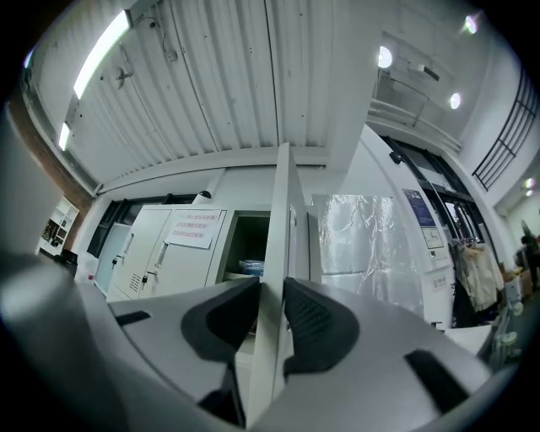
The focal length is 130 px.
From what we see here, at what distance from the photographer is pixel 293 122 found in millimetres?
1073

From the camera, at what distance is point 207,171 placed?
1385 mm

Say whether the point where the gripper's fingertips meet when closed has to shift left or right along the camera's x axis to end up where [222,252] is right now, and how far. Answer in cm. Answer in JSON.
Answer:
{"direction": "left", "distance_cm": 14.7}

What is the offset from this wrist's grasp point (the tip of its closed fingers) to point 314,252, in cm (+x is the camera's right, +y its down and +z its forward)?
(12.8, 5.3, 24.2)

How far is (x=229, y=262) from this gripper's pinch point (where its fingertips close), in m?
0.336

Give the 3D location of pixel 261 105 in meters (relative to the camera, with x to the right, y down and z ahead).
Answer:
(-0.094, -1.023, 0.955)

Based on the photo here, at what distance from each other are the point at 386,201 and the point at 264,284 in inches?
27.04

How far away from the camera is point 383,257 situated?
0.357m

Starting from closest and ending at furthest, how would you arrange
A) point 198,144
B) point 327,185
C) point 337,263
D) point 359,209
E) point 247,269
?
point 337,263 < point 247,269 < point 359,209 < point 327,185 < point 198,144

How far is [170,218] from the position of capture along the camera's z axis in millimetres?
468

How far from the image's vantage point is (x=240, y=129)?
1176 millimetres

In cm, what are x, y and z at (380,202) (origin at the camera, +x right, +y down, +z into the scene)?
(50.8, -6.1, 48.8)

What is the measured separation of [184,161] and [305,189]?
1.591 meters

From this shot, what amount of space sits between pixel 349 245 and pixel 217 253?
17.19 inches

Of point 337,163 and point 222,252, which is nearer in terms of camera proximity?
point 222,252

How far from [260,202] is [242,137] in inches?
31.71

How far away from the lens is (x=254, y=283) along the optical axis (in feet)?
0.329

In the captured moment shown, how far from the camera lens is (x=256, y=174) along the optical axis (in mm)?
1277

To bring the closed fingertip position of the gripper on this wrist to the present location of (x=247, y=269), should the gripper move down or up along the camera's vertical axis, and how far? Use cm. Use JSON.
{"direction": "down", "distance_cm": 12.8}

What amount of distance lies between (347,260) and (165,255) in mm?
631

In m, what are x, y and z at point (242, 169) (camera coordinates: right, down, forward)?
(-0.330, -0.522, 1.353)

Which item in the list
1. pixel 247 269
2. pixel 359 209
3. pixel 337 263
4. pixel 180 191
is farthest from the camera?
pixel 180 191

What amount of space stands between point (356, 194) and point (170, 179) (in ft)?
7.241

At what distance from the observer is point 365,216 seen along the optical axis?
17.93 inches

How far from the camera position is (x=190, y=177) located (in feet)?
4.660

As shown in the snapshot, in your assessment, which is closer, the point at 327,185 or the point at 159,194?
the point at 327,185

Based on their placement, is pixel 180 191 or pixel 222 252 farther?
pixel 180 191
